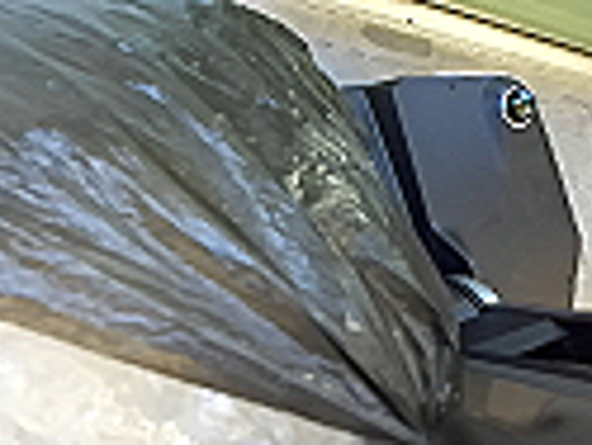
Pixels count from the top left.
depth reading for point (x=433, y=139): 51.6cm
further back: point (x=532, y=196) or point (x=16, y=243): Point (x=532, y=196)
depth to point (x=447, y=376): 16.2cm
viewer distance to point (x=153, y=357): 15.4cm
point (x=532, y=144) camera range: 56.1cm
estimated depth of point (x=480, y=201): 52.1cm
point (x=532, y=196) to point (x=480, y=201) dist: 8.6cm
